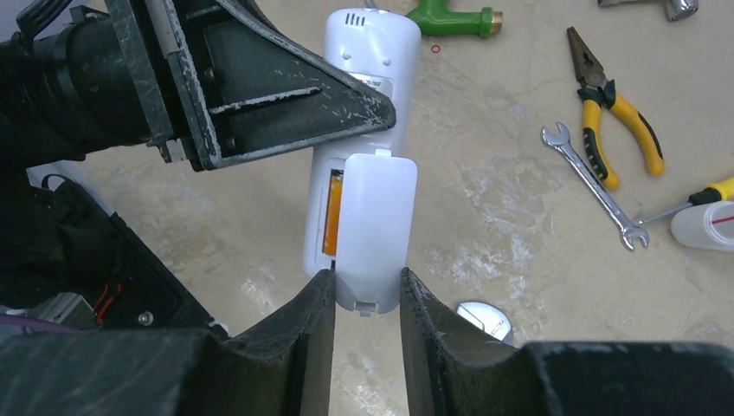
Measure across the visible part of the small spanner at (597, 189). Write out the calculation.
Real span ≈ 11.7 cm
Edges: (554, 134), (636, 239)
Span in the image = sqrt((636 - 554)^2 + (239 - 134)^2) = 133 px
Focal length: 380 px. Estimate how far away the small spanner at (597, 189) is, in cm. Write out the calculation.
Depth = focal length * real span / span in the image = 380 * 11.7 / 133 = 33.4 cm
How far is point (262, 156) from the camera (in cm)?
16.4
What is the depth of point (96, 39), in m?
0.162
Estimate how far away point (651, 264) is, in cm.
32.4
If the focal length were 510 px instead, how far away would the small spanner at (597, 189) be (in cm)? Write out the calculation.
Depth = focal length * real span / span in the image = 510 * 11.7 / 133 = 44.9 cm
